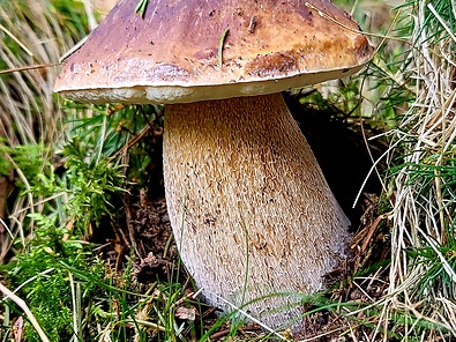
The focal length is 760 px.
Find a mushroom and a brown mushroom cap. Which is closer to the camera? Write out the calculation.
Mushroom: at (231, 120), depth ≈ 27.6 cm
Brown mushroom cap: at (214, 36), depth ≈ 24.0 cm
Compare the depths: 24.0 < 27.6
Answer: brown mushroom cap
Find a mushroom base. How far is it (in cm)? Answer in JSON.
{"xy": [249, 207], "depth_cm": 27.4}
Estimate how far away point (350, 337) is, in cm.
25.1
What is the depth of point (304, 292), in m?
0.273
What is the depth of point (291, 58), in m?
0.239
